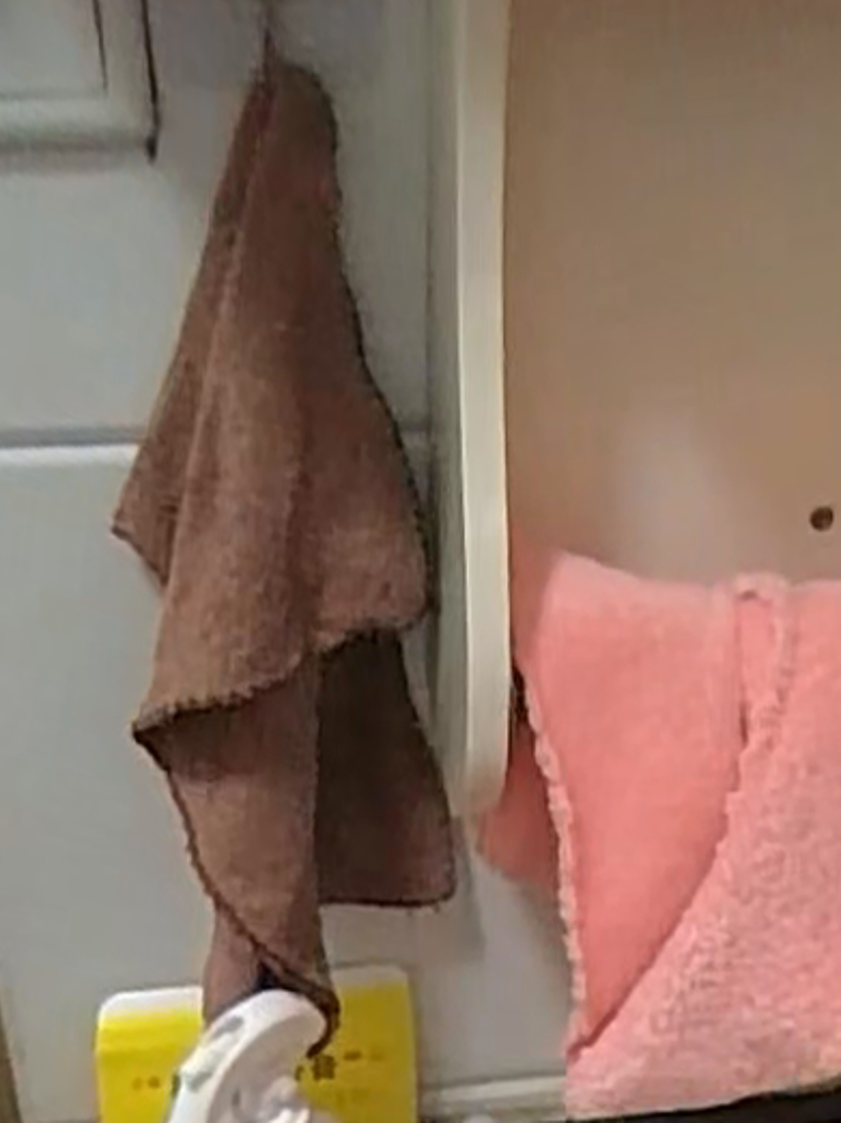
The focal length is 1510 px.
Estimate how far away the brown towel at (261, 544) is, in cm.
43.4
